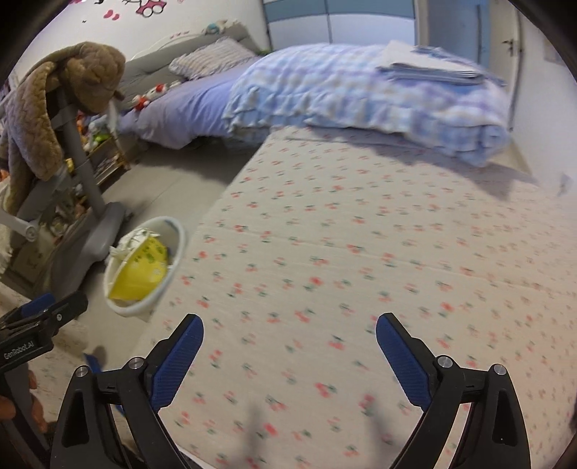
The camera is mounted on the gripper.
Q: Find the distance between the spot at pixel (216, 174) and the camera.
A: 982 mm
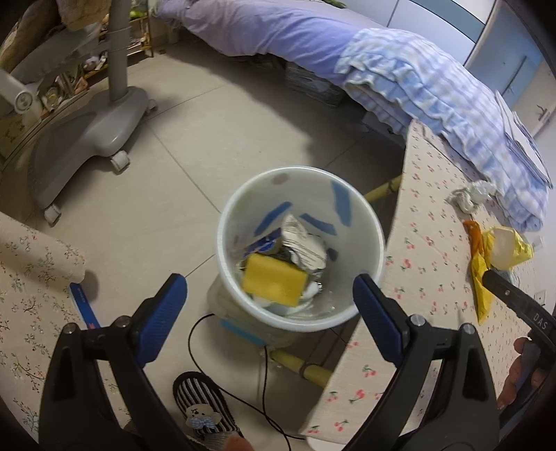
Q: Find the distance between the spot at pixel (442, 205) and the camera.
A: 267 mm
